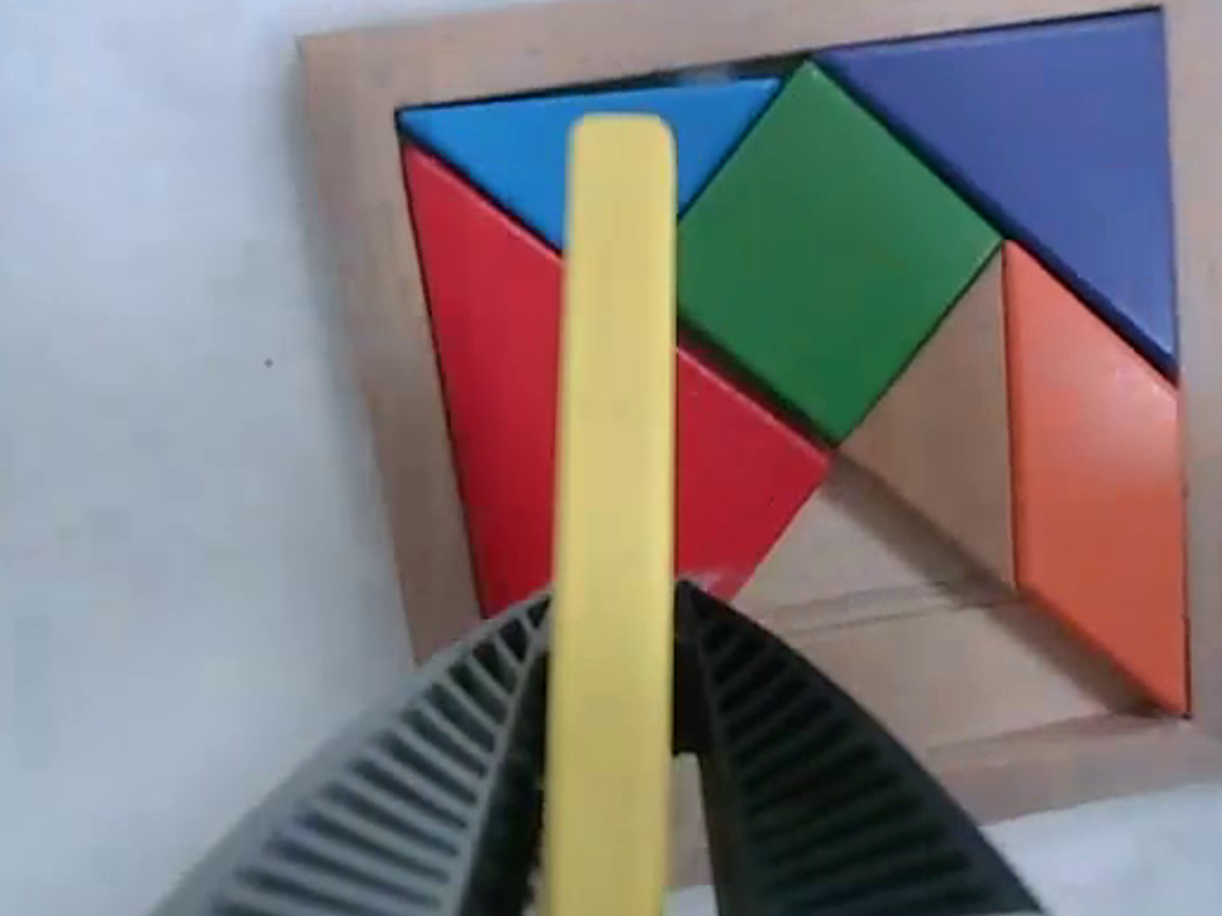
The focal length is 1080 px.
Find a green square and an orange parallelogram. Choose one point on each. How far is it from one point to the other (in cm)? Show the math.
Green square: at (831, 247), depth ≈ 13.5 cm
Orange parallelogram: at (1092, 482), depth ≈ 14.5 cm
Offset in the image plane ≈ 4.7 cm
Depth offset = 14.5 − 13.5 = 1.0 cm
Total distance = √(offset in the image plane² + depth offset²) = √(4.7² + 1.0²) = 4.8 cm
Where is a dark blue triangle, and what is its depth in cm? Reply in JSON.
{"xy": [1040, 131], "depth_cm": 13.3}
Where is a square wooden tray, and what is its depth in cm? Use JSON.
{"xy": [397, 335], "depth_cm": 13.0}
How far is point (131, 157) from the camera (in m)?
0.124
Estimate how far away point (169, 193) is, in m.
0.125
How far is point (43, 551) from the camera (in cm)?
13.4
